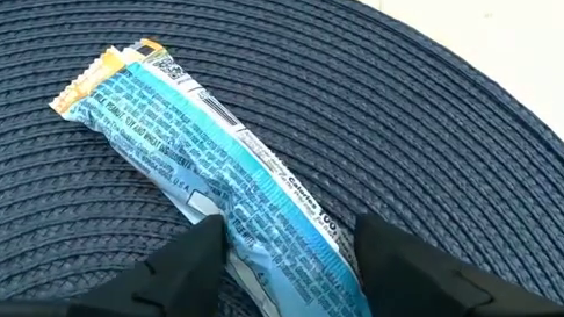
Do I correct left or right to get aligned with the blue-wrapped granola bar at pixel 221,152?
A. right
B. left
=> B.
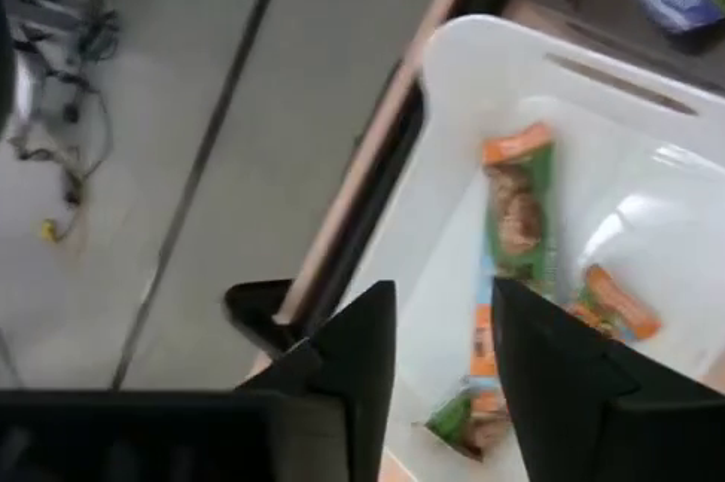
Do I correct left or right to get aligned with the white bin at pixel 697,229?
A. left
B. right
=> B.
